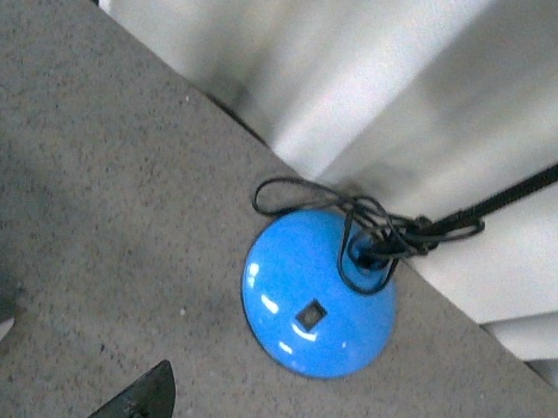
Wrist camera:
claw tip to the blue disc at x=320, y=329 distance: 0.25 m
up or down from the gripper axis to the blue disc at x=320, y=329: down
